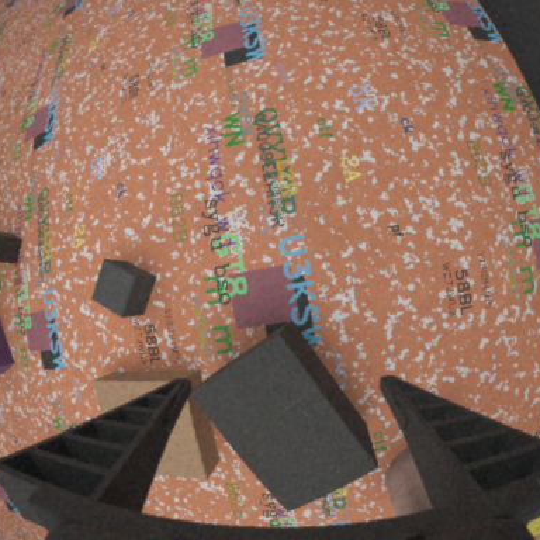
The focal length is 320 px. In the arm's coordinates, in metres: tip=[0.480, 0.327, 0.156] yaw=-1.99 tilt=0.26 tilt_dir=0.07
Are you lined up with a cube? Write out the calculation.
Cube: at (123, 287)
Going straight down, the gripper lands at: (309, 325)
Error right in the image ~ -0.148 m
Error up in the image ~ 0.032 m
Image right, in the arm's axes = (cos(yaw), sin(yaw)) = (cos(-1.99), sin(-1.99)) = (-0.407, -0.913)
Image up, in the arm's axes = (-sin(yaw), cos(yaw)) = (0.913, -0.407)
Move = error right * image right + error up * image up = -0.148 * (-0.407, -0.913) + 0.032 * (0.913, -0.407) = (0.089, 0.122) m
Target = tip + move = (0.480, 0.327) + (0.089, 0.122) = (0.569, 0.449) m
Distance to move = sqrt(0.089**2 + 0.122**2) = 0.151 m
Lined up (within 0.02 m)? 0.151 >= 0.02, so no
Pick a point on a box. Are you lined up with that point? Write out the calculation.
Box: at (288, 419)
Going straight down, the gripper lands at: (309, 325)
Error right in the image ~ -0.009 m
Error up in the image ~ -0.051 m
Image right, in the arm's axes = (cos(yaw), sin(yaw)) = (cos(-1.99), sin(-1.99)) = (-0.407, -0.913)
Image up, in the arm's axes = (-sin(yaw), cos(yaw)) = (0.913, -0.407)
Move = error right * image right + error up * image up = -0.009 * (-0.407, -0.913) + (-0.051) * (0.913, -0.407) = (-0.043, 0.029) m
Target = tip + move = (0.480, 0.327) + (-0.043, 0.029) = (0.437, 0.356) m
Distance to move = sqrt((-0.043)**2 + 0.029**2) = 0.052 m
Lined up (within 0.02 m)? 0.052 >= 0.02, so no
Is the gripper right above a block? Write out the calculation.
Block: at (4, 248)
Going straight down, the gripper lands at: (309, 325)
Error right in the image ~ -0.354 m
Error up in the image ~ 0.077 m
Image right, in the arm's axes = (cos(yaw), sin(yaw)) = (cos(-1.99), sin(-1.99)) = (-0.407, -0.913)
Image up, in the arm's axes = (-sin(yaw), cos(yaw)) = (0.913, -0.407)
Move = error right * image right + error up * image up = -0.354 * (-0.407, -0.913) + 0.077 * (0.913, -0.407) = (0.214, 0.292) m
Target = tip + move = (0.480, 0.327) + (0.214, 0.292) = (0.694, 0.619) m
Distance to move = sqrt(0.214**2 + 0.292**2) = 0.362 m
Lined up (within 0.02 m)? 0.362 >= 0.02, so no
